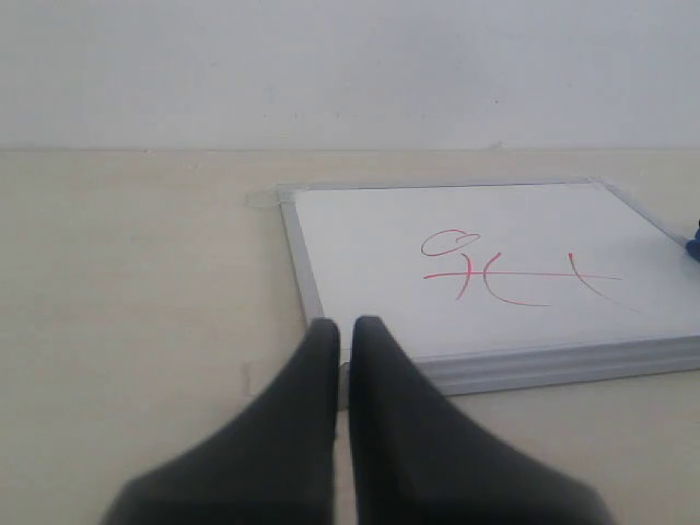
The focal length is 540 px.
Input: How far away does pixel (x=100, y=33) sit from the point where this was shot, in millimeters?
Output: Roughly 577mm.
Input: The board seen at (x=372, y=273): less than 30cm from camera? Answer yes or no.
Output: No.
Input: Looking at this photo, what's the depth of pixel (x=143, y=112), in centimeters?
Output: Roughly 63cm.
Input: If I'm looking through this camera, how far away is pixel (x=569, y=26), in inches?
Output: Roughly 26in.
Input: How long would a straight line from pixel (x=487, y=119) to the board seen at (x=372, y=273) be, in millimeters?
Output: Roughly 365mm.
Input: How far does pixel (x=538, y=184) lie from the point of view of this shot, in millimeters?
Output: Roughly 627mm.
